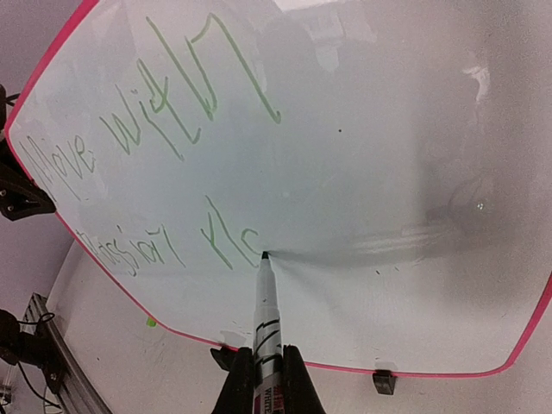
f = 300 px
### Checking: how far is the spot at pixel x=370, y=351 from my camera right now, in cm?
17.3 centimeters.

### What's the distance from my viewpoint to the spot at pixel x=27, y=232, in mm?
535 millimeters.

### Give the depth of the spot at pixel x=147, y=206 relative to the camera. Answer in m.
0.151 meters.

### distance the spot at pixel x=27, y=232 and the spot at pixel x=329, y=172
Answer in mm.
738 millimeters.

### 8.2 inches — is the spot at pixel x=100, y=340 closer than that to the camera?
No.

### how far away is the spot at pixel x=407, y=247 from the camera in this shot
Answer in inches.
4.1 inches.

